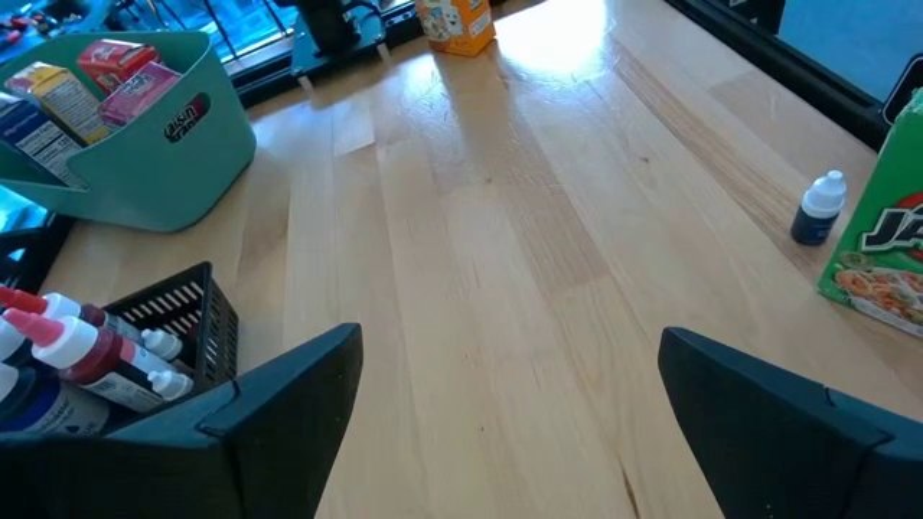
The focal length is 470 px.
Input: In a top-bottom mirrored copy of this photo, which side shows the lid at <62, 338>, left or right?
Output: left
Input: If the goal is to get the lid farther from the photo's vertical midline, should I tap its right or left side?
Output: right
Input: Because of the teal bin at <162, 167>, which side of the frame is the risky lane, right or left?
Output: left
